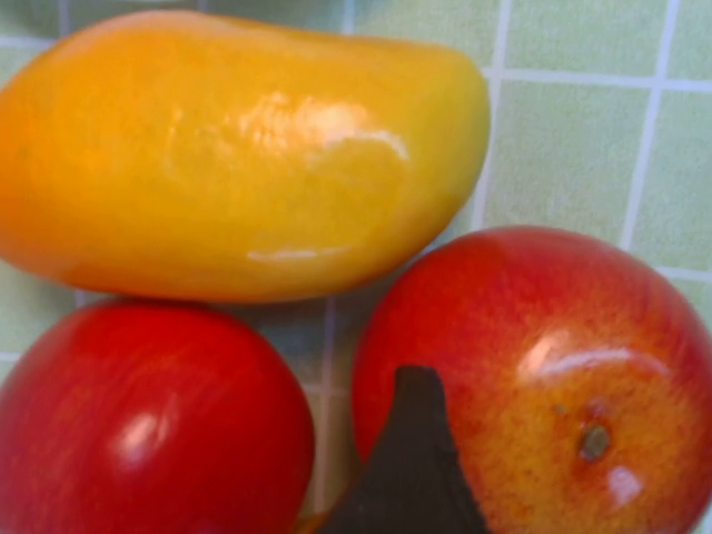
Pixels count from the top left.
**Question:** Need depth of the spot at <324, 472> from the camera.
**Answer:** approx. 21.8 centimetres

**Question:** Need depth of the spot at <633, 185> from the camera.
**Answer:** approx. 17.8 centimetres

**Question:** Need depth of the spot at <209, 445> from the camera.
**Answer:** approx. 14.8 centimetres

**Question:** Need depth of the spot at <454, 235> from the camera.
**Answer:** approx. 18.8 centimetres

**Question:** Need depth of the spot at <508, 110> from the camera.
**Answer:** approx. 17.6 centimetres

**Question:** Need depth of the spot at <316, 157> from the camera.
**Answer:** approx. 13.6 centimetres

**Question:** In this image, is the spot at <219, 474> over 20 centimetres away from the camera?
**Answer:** nope

